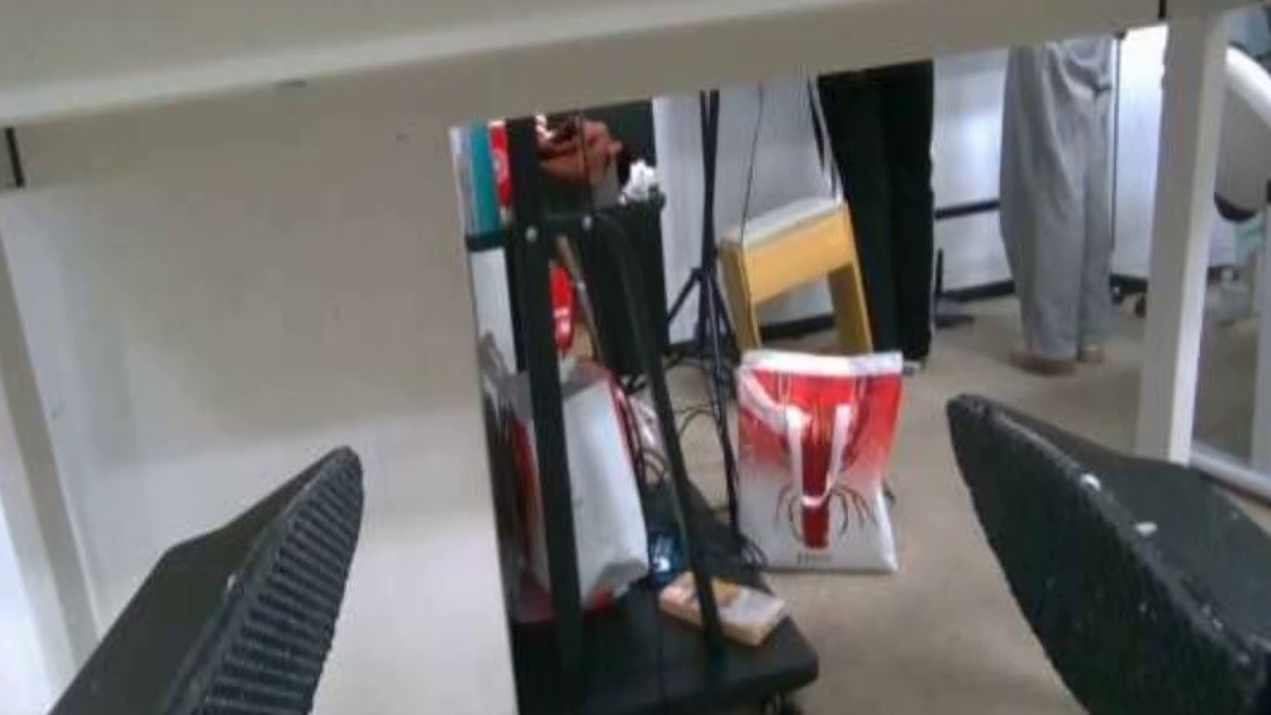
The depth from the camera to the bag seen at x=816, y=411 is 1.382 metres.
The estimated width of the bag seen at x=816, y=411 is 0.260 metres.
